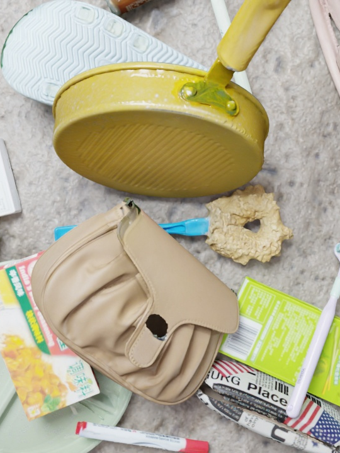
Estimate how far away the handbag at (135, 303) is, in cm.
56.1
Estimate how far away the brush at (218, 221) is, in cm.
61.5
